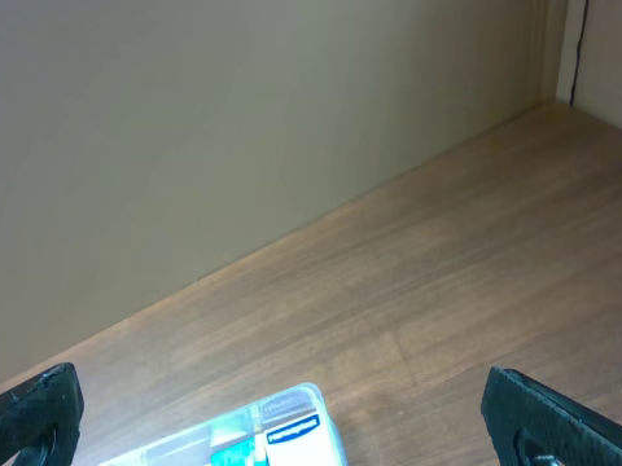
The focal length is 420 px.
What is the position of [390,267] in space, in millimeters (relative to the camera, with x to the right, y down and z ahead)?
(128, 55, 684)

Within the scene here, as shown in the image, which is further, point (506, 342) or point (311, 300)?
point (311, 300)

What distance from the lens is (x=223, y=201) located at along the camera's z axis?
0.721 meters

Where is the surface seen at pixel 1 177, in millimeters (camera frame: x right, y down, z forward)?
(-437, -78, 572)

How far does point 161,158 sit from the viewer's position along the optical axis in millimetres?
633

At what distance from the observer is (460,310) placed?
59.1cm

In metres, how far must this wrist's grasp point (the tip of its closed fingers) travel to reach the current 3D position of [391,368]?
0.510

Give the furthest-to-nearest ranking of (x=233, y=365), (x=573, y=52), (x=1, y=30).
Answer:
(x=573, y=52)
(x=233, y=365)
(x=1, y=30)

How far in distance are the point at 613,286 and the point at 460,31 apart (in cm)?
42.4

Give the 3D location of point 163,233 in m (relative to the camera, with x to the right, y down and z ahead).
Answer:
(-0.258, 0.001, 0.726)

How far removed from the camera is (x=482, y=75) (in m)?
0.725

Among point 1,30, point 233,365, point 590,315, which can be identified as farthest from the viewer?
point 233,365

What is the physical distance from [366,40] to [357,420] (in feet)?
1.734

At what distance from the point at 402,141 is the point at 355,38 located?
0.719ft

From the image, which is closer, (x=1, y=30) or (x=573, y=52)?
(x=1, y=30)

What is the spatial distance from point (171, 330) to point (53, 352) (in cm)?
28.2

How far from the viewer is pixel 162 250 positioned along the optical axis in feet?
2.458

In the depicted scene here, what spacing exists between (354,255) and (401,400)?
0.259 m

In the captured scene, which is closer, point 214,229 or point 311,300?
point 311,300

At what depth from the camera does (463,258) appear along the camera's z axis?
0.645 meters

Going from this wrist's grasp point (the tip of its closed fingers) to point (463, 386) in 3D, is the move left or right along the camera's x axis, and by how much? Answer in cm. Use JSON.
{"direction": "right", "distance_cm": 19.1}

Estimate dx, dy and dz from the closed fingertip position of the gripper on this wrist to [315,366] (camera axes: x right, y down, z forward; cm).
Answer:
(1.1, 16.0, 51.7)

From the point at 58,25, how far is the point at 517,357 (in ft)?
2.232

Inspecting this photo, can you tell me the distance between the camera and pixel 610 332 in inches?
19.90

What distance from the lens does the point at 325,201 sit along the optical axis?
797 mm

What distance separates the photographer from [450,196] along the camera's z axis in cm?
73.7

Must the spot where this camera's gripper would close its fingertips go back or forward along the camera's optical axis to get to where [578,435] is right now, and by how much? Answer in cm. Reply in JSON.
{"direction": "back", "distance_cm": 2.6}
